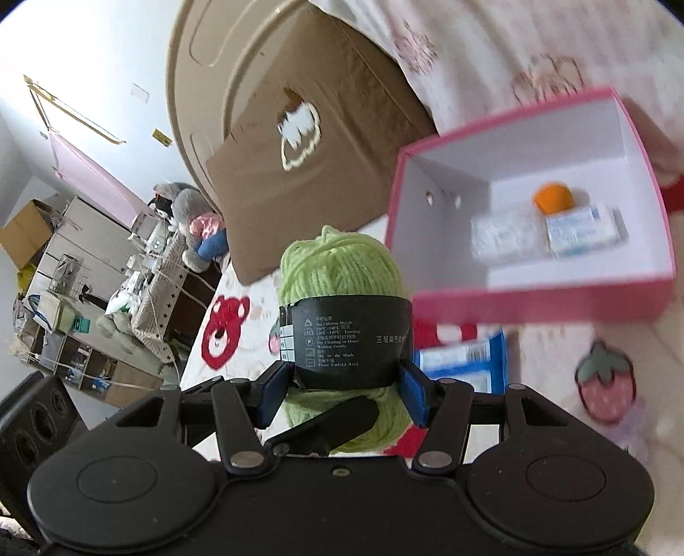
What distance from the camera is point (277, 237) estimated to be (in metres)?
0.669

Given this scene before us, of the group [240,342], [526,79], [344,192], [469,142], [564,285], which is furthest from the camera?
[240,342]

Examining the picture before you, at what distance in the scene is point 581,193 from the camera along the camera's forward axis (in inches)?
10.97

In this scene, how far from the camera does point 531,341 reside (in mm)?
287

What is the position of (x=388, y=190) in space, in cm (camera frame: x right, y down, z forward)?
(7.5, -16.2, 46.3)

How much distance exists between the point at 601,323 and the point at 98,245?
3362mm

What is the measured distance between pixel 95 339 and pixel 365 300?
3219 millimetres

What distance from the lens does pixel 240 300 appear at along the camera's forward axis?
83.4 centimetres

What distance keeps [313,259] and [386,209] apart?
0.393m

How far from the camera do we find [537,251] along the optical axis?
0.289 meters

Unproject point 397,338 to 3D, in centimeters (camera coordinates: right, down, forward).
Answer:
(2.4, 1.7, 13.0)

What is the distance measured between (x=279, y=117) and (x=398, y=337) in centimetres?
51.5

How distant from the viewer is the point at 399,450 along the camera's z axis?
0.339m

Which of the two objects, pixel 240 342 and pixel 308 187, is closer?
pixel 308 187

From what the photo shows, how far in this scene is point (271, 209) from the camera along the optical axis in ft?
2.083

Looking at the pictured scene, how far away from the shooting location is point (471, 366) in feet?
1.015

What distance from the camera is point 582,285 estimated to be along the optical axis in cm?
17.5

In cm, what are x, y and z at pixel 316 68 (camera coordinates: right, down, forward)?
(-3.4, -33.9, 38.3)

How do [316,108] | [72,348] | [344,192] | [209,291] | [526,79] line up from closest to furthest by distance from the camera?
1. [526,79]
2. [316,108]
3. [344,192]
4. [209,291]
5. [72,348]

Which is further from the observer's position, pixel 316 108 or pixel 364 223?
pixel 364 223

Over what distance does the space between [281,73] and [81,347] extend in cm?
316.4

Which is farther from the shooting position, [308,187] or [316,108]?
[308,187]

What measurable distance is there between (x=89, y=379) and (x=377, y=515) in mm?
3507
